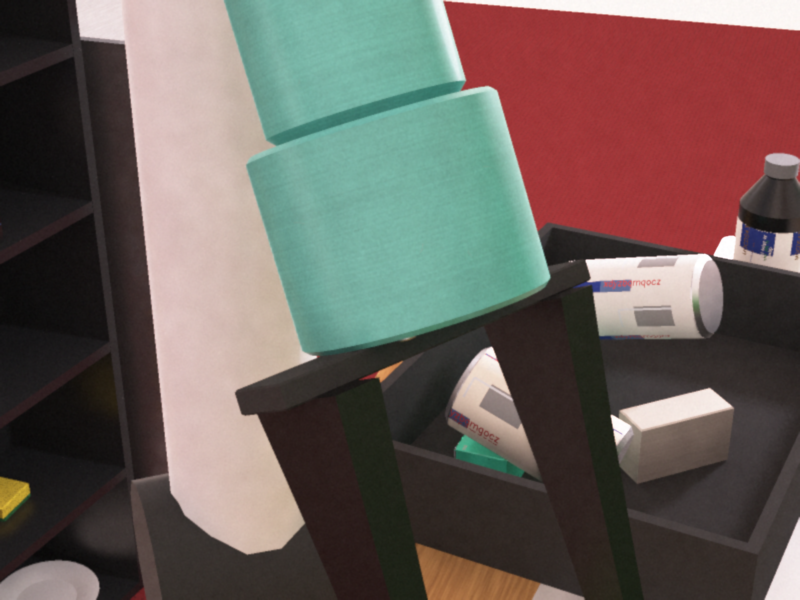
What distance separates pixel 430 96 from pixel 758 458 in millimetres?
785

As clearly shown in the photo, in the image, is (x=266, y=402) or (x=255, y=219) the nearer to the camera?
(x=266, y=402)

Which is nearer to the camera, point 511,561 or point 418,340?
point 418,340

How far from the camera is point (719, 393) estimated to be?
1098 millimetres

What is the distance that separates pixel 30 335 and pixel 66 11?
1.772 ft

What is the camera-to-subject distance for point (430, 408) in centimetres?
105.3

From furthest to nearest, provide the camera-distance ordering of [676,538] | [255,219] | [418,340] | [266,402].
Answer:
[676,538]
[255,219]
[418,340]
[266,402]

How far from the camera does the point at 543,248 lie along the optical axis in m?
1.215

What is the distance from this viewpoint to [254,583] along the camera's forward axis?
67.4cm

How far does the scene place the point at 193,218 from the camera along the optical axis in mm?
584

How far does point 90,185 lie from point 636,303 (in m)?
1.126

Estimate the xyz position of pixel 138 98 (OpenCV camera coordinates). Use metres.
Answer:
(-0.114, -0.088, 0.575)

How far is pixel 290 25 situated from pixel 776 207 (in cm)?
96.1

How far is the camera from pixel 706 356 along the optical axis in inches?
45.39

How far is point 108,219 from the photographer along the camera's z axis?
2.025 metres

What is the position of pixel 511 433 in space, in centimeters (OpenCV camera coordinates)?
(7.8, 9.3, 91.6)

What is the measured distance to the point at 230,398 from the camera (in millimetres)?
629
